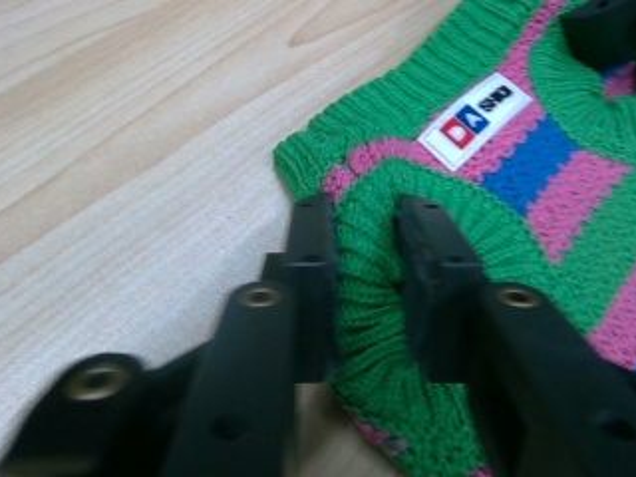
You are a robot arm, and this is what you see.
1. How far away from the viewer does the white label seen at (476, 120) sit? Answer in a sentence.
In camera coordinates, the white label seen at (476, 120) has a depth of 0.119 metres.
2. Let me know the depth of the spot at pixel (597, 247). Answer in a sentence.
The camera sees the spot at pixel (597, 247) at a depth of 0.103 metres.
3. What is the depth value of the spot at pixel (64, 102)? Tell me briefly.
The depth of the spot at pixel (64, 102) is 0.127 metres.
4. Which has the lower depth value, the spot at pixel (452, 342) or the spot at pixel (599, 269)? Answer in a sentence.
The nearer to the camera, of the spot at pixel (452, 342) and the spot at pixel (599, 269), is the spot at pixel (452, 342).
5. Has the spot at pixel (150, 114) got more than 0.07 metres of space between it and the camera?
yes
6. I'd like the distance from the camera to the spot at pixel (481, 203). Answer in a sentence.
The spot at pixel (481, 203) appears at a camera distance of 0.106 metres.
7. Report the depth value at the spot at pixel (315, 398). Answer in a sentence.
From the lens, the spot at pixel (315, 398) is about 0.093 metres away.
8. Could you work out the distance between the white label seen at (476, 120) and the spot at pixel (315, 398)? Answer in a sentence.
The distance from the white label seen at (476, 120) to the spot at pixel (315, 398) is 0.085 metres.
